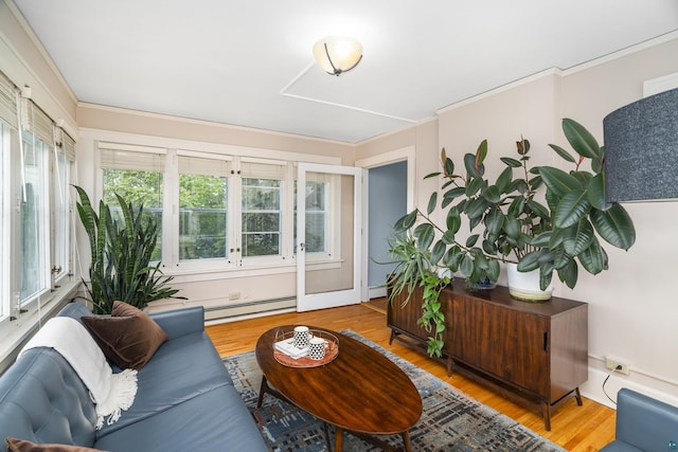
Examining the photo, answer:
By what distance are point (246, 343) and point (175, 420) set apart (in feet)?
6.40

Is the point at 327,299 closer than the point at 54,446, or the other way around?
the point at 54,446

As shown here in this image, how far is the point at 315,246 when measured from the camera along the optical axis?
4648mm

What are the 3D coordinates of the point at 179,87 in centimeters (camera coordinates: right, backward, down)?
(-145, -288, -126)

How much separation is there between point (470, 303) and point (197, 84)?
117 inches

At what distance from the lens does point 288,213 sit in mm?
4441

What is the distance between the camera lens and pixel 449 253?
264 centimetres

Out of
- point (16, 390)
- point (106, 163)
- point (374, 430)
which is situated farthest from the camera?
point (106, 163)

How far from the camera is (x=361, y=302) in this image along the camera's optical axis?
499cm

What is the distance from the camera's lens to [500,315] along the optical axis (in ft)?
7.62

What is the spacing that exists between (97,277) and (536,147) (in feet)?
12.6

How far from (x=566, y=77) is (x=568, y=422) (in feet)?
8.33

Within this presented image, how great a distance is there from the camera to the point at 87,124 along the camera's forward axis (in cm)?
329

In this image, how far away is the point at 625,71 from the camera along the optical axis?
2.24 m

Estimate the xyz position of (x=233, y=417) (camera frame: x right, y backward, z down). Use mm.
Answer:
(-486, -1466, 885)

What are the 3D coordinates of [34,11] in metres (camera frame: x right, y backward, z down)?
(-1.76, -1.83, -1.24)

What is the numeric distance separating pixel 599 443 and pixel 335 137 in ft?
13.4

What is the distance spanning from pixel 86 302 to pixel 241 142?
2434 mm

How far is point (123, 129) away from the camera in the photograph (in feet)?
11.3

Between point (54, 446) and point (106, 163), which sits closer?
point (54, 446)

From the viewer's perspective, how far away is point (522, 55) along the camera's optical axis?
2.30 meters

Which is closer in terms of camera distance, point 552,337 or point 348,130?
point 552,337

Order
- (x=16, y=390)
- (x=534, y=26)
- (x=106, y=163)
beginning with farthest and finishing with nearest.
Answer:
(x=106, y=163)
(x=534, y=26)
(x=16, y=390)
